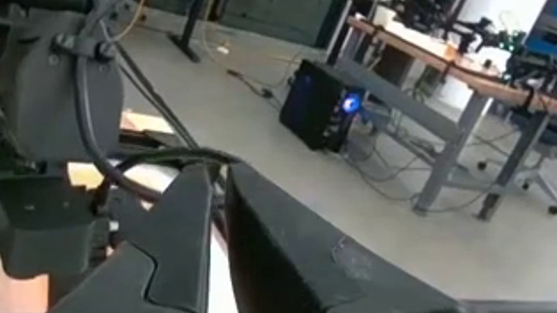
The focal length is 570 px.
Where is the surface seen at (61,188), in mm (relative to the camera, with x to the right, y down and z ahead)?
(-115, 18, 297)

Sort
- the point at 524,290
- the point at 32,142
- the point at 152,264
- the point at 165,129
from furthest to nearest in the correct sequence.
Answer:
the point at 524,290 → the point at 165,129 → the point at 32,142 → the point at 152,264

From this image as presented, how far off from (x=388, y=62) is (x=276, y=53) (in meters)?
1.41

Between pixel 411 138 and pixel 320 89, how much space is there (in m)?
0.63

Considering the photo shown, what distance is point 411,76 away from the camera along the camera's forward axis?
3718 millimetres

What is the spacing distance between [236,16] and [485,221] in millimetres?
2453

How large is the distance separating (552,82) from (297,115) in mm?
1553

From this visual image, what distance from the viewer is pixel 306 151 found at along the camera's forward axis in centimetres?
349.2

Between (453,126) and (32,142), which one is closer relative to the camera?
(32,142)

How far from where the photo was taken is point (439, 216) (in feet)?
11.17

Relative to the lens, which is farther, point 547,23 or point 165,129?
point 547,23

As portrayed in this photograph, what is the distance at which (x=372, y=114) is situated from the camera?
3.80 m

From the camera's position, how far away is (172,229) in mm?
79

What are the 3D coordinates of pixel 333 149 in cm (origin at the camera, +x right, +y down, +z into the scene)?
(31.6, -5.1, 369.2)

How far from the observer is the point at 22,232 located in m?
0.27

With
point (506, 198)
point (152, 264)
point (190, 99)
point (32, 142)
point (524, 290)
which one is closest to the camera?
point (152, 264)

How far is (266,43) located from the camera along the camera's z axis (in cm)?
506.0

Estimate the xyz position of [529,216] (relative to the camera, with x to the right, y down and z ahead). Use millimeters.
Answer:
(1517, 354, 3981)

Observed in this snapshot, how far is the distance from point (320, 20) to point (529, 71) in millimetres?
1880

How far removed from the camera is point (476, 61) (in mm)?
3759

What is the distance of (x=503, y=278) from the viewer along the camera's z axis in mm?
3027

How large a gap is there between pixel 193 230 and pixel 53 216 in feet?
0.74

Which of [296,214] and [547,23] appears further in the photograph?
[547,23]
